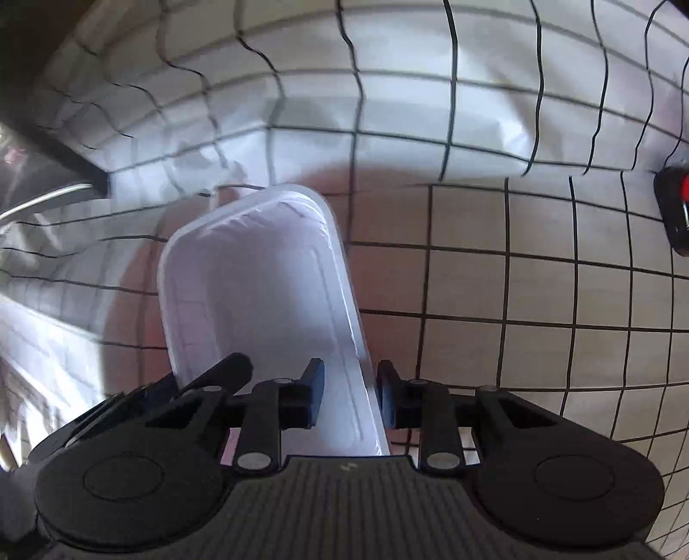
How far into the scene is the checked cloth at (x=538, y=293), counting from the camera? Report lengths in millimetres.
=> 165
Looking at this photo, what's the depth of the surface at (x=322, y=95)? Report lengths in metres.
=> 0.148
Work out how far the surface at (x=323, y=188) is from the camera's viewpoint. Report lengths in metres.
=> 0.174
